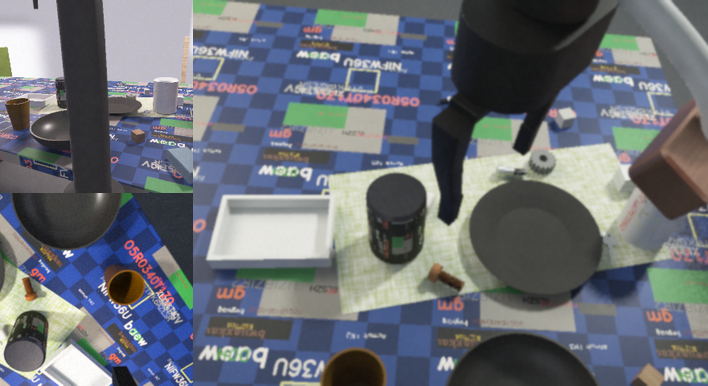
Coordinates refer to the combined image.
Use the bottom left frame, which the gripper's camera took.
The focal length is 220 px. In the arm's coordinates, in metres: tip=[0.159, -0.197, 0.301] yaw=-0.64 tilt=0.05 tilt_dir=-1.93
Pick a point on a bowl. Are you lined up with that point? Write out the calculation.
Bowl: pixel (66, 217)
Spot straight below the gripper: (56, 260)
Offset right in the image ≈ 0.020 m
Offset up in the image ≈ 0.082 m
Image right, in the arm's axes = (cos(yaw), sin(yaw)) = (cos(-0.64), sin(-0.64)) = (0.802, -0.597)
Image up, in the arm's axes = (-sin(yaw), cos(yaw)) = (0.597, 0.802)
Move = offset right × image right + offset up × image up = 0.020 × (0.802, -0.597) + 0.082 × (0.597, 0.802) = (0.065, 0.054) m
Goal = tip + move = (0.159, -0.197) + (0.065, 0.054) = (0.224, -0.143) m
Length of the move = √(0.065² + 0.054²) = 0.085 m
Lined up (within 0.02 m)? 0.085 ≥ 0.02, so no
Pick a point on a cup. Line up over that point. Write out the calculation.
Cup: pixel (123, 284)
Spot straight below the gripper: (56, 260)
Offset right in the image ≈ 0.133 m
Offset up in the image ≈ -0.048 m
Image right, in the arm's axes = (cos(yaw), sin(yaw)) = (cos(-0.64), sin(-0.64)) = (0.802, -0.597)
Image up, in the arm's axes = (-sin(yaw), cos(yaw)) = (0.597, 0.802)
Move = offset right × image right + offset up × image up = 0.133 × (0.802, -0.597) + (-0.048) × (0.597, 0.802) = (0.078, -0.118) m
Goal = tip + move = (0.159, -0.197) + (0.078, -0.118) = (0.237, -0.315) m
Length of the move = √(0.078² + (-0.118)²) = 0.141 m
Lined up before the move (within 0.02 m)? 0.141 ≥ 0.02, so no
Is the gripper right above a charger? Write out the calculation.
Charger: pixel (0, 333)
Spot straight below the gripper: (56, 260)
Offset right in the image ≈ -0.123 m
Offset up in the image ≈ -0.149 m
Image right, in the arm's axes = (cos(yaw), sin(yaw)) = (cos(-0.64), sin(-0.64)) = (0.802, -0.597)
Image up, in the arm's axes = (-sin(yaw), cos(yaw)) = (0.597, 0.802)
Move = offset right × image right + offset up × image up = -0.123 × (0.802, -0.597) + (-0.149) × (0.597, 0.802) = (-0.188, -0.046) m
Goal = tip + move = (0.159, -0.197) + (-0.188, -0.046) = (-0.029, -0.243) m
Length of the move = √((-0.188)² + (-0.046)²) = 0.194 m
Lined up (within 0.02 m)? 0.194 ≥ 0.02, so no
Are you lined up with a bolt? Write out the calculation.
Bolt: pixel (29, 290)
Spot straight below the gripper: (56, 260)
Offset right in the image ≈ -0.056 m
Offset up in the image ≈ -0.054 m
Image right, in the arm's axes = (cos(yaw), sin(yaw)) = (cos(-0.64), sin(-0.64)) = (0.802, -0.597)
Image up, in the arm's axes = (-sin(yaw), cos(yaw)) = (0.597, 0.802)
Move = offset right × image right + offset up × image up = -0.056 × (0.802, -0.597) + (-0.054) × (0.597, 0.802) = (-0.077, -0.010) m
Goal = tip + move = (0.159, -0.197) + (-0.077, -0.010) = (0.082, -0.207) m
Length of the move = √((-0.077)² + (-0.010)²) = 0.078 m
Lined up (within 0.02 m)? 0.078 ≥ 0.02, so no
